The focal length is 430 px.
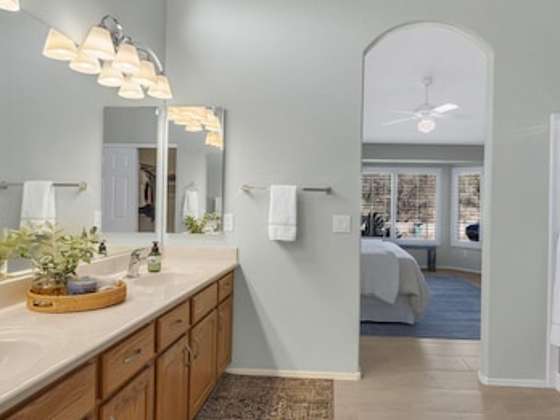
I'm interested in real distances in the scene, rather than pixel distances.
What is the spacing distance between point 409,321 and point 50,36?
3.63 metres

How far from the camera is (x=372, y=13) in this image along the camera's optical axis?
2.78 m

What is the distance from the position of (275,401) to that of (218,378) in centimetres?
40

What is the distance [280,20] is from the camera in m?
2.87

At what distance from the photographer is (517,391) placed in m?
2.56

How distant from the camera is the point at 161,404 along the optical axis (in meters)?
1.76

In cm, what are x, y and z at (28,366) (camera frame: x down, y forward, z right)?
(38, 109, -60)

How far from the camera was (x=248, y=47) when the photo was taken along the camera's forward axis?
2907 mm

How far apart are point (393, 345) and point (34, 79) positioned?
303cm

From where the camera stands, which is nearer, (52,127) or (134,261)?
(52,127)

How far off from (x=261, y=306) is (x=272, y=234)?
51 cm

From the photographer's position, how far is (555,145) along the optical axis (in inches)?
102

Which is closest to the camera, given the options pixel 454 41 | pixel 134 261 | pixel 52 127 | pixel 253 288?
pixel 52 127

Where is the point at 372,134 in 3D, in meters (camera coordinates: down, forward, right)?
(-1.34, 7.42, 1.67)

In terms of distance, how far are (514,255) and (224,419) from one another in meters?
2.02

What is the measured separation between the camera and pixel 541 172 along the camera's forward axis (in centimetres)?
262

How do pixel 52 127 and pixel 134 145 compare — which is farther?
pixel 134 145

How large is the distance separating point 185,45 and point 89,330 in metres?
2.20

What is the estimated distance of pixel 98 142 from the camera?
2477mm

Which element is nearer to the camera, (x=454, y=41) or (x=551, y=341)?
(x=551, y=341)

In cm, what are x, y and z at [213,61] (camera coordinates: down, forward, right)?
(-100, 295, -43)

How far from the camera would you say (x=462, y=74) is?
466 centimetres

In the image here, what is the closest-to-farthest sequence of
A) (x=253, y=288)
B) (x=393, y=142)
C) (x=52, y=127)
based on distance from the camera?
1. (x=52, y=127)
2. (x=253, y=288)
3. (x=393, y=142)
